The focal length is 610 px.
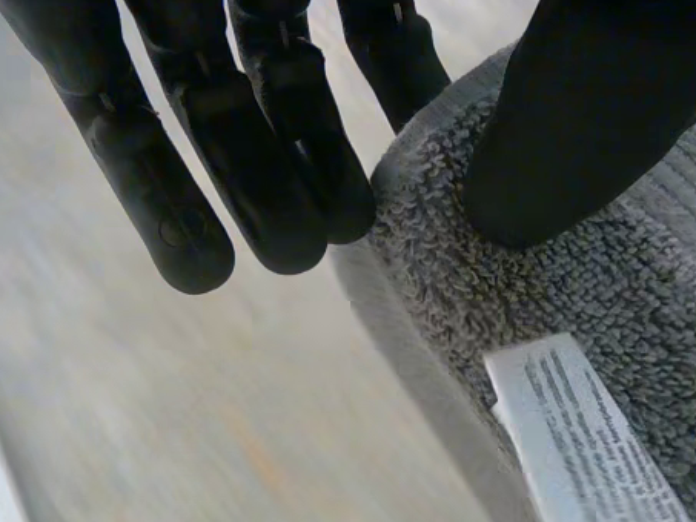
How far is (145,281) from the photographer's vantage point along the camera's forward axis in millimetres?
647

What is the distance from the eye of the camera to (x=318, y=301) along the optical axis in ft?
1.966

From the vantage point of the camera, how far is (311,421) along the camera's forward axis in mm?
551

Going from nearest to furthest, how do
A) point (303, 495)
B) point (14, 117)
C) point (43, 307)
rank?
1. point (303, 495)
2. point (43, 307)
3. point (14, 117)

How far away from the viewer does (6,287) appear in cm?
68.0

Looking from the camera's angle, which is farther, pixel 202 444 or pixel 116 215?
pixel 116 215

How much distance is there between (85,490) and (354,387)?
0.905 ft

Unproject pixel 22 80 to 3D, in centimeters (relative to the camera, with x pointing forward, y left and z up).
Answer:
(80.9, 43.4, 24.0)

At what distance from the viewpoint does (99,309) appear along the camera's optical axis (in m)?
0.645

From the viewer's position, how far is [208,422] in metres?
0.570

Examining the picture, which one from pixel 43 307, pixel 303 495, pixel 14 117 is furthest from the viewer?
pixel 14 117

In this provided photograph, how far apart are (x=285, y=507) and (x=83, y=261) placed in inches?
14.00

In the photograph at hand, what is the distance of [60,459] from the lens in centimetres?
58.4

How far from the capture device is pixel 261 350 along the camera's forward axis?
590 millimetres

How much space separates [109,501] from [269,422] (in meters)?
0.168

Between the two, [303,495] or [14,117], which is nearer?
[303,495]

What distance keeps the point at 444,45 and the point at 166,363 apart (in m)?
0.480

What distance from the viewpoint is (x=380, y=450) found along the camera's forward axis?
528 millimetres

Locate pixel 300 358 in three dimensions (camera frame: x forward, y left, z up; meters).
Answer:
(0.578, 0.046, -0.094)

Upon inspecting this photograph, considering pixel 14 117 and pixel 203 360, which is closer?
pixel 203 360

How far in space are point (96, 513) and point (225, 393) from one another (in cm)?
16.2

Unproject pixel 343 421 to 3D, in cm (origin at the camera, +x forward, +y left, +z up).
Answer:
(54.5, 0.4, -14.7)

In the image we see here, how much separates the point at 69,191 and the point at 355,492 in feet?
1.587
